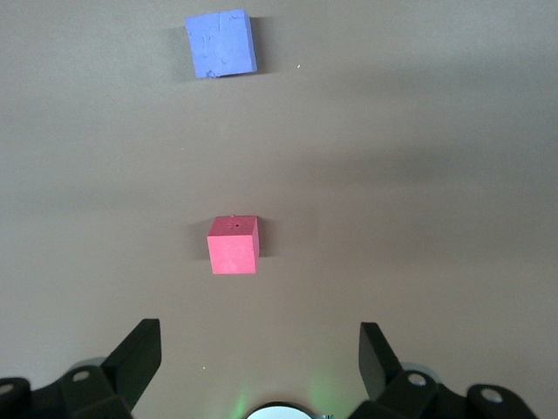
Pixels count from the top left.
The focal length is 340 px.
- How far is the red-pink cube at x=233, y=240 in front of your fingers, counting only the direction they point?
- Around 278 millimeters.
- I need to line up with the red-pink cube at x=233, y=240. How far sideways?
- Left: 53 millimeters.
